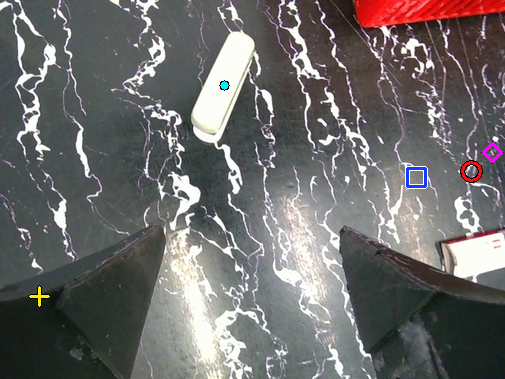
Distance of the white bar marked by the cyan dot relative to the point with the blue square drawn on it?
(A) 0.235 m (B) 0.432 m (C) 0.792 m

A

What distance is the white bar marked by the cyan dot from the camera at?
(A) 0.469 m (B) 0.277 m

B

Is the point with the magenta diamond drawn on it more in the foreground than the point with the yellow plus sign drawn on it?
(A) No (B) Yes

A

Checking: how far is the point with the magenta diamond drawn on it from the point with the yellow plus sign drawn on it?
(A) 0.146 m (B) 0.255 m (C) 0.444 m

C

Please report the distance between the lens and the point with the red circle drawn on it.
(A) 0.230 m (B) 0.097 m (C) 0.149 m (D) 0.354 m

D

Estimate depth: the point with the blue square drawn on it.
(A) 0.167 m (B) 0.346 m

B

